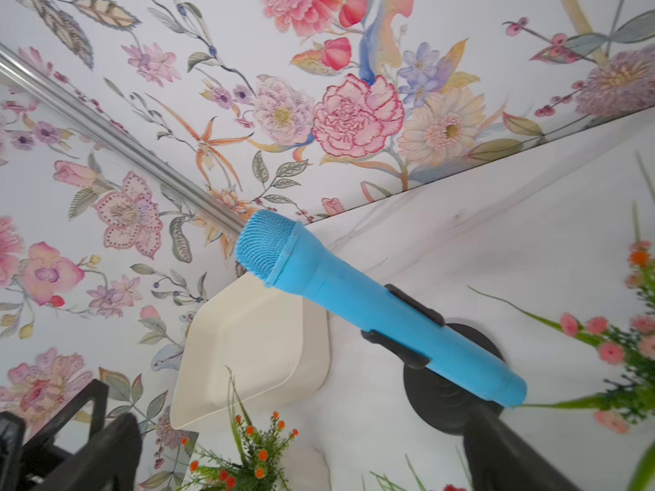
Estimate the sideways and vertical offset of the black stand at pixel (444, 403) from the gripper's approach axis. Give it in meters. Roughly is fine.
right: 0.16 m and down: 0.21 m
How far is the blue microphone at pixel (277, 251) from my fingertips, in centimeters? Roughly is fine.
roughly 12 cm
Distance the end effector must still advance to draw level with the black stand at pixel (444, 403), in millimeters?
roughly 184 mm
